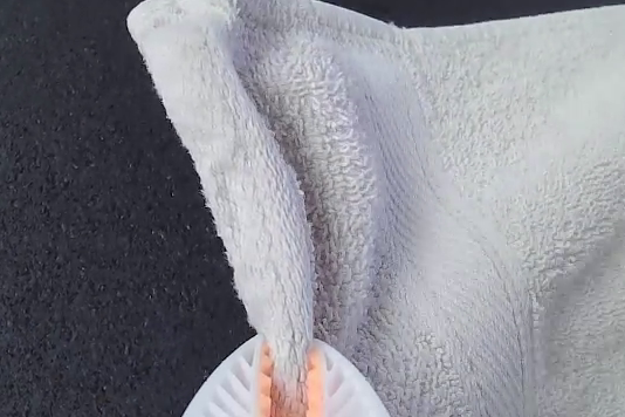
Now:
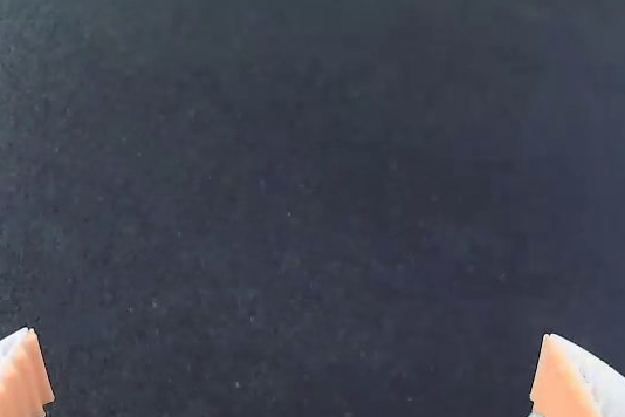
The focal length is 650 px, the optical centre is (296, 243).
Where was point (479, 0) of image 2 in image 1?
out of view
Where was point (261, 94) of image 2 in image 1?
out of view
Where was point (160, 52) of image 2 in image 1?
out of view
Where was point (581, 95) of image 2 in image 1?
out of view
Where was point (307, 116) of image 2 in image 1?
[66, 34]
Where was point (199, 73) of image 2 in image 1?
out of view
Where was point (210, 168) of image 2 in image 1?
out of view
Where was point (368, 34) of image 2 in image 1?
out of view
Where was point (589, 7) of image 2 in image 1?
out of view
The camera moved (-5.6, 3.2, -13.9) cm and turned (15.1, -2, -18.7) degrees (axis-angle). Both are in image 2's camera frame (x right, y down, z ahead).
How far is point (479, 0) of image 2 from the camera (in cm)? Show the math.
Same point in image 1: out of view, so can't triangulate
Depth ≈ 46.0 cm
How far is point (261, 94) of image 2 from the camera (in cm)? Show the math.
Same point in image 1: out of view, so can't triangulate
Depth ≈ 34.4 cm
